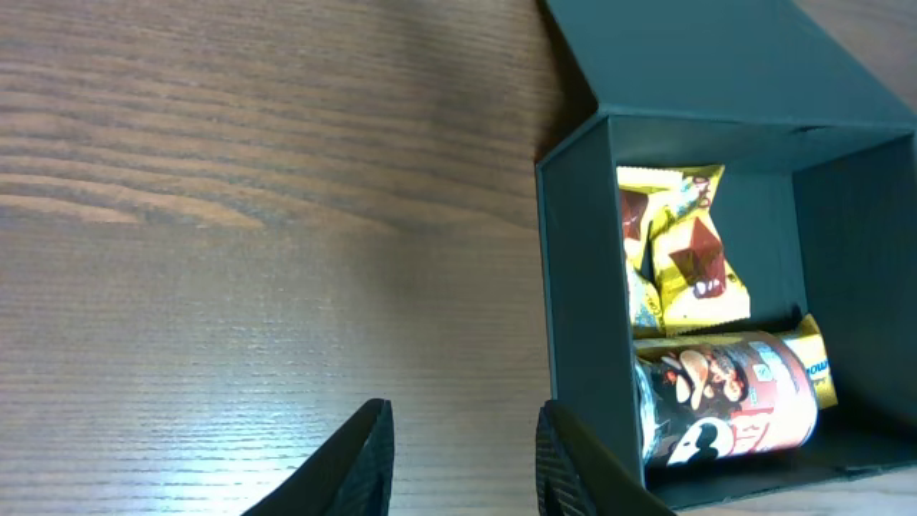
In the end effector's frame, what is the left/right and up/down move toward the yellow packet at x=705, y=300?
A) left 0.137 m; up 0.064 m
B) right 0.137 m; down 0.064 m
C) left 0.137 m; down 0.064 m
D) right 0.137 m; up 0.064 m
B) right 0.137 m; down 0.064 m
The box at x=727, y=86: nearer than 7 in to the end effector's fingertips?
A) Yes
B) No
B) No
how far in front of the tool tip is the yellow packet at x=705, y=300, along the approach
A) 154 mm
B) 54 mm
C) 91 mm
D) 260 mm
A) 154 mm
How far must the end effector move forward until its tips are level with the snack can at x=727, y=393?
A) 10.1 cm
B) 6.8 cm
A) 10.1 cm
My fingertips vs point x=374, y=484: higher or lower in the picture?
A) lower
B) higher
B) higher
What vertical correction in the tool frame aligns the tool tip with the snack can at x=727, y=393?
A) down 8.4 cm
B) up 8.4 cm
A) down 8.4 cm
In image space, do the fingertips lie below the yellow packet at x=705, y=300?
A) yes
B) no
A) yes
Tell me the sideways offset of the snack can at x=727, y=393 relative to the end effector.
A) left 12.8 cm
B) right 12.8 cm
B) right 12.8 cm
